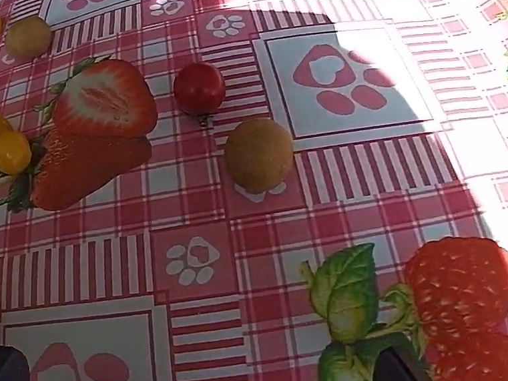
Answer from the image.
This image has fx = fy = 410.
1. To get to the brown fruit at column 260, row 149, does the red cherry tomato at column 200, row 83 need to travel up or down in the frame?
down
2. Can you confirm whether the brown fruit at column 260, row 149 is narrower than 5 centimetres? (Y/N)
Y
